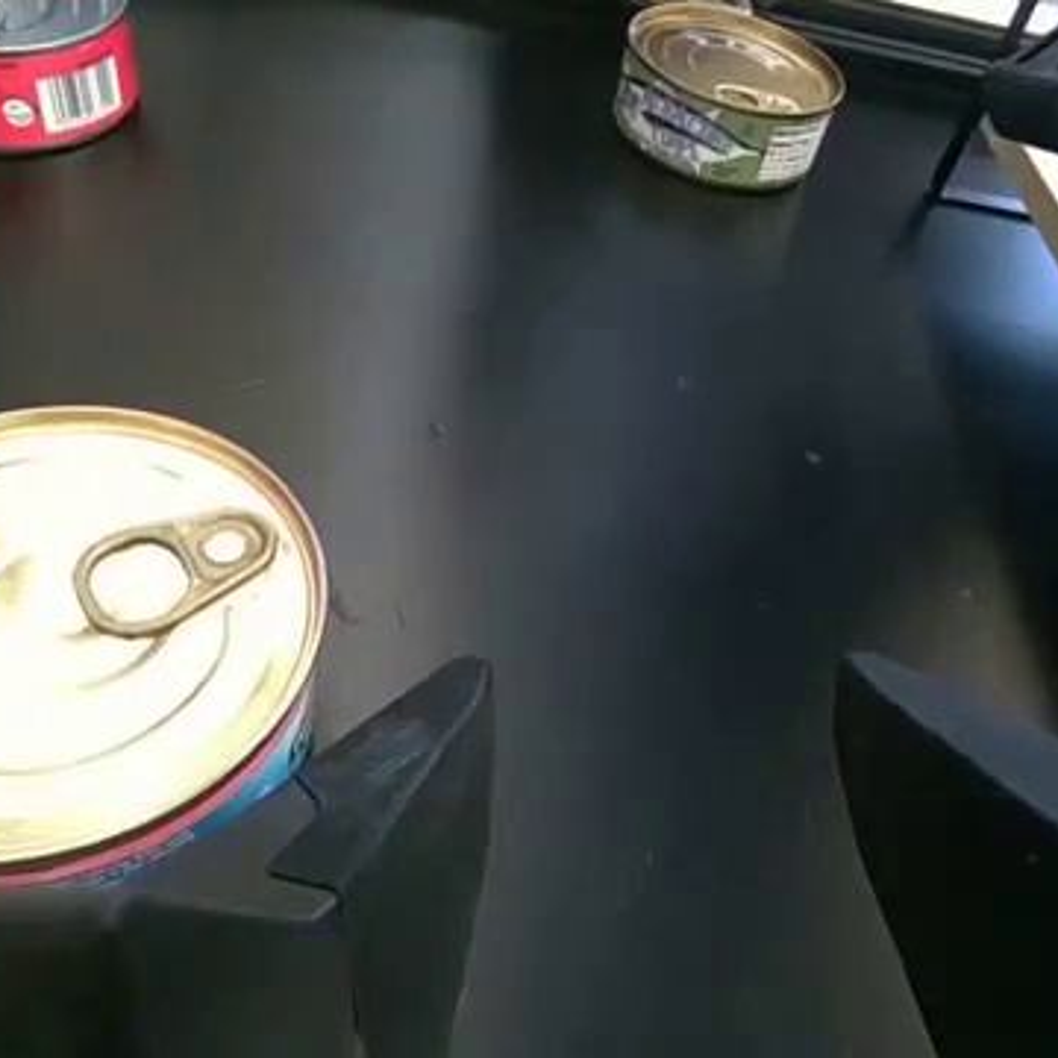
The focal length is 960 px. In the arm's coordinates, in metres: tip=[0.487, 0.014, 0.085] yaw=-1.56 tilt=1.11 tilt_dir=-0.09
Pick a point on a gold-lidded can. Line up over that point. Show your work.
Gold-lidded can: at (16, 636)
Going straight down, the gripper lands at: (551, 954)
Offset right in the image ≈ -0.091 m
Offset up in the image ≈ 0.025 m
Image right, in the arm's axes = (cos(yaw), sin(yaw)) = (cos(-1.56), sin(-1.56)) = (0.011, -1.000)
Image up, in the arm's axes = (-sin(yaw), cos(yaw)) = (1.000, 0.011)
Move = offset right · image right + offset up · image up = -0.091 · (0.011, -1.000) + 0.025 · (1.000, 0.011) = (0.024, 0.091) m
Goal = tip + move = (0.487, 0.014) + (0.024, 0.091) = (0.511, 0.105) m
Length of the move = √(0.024² + 0.091²) = 0.094 m
Lined up before the move (within 0.02 m)? 0.094 ≥ 0.02, so no
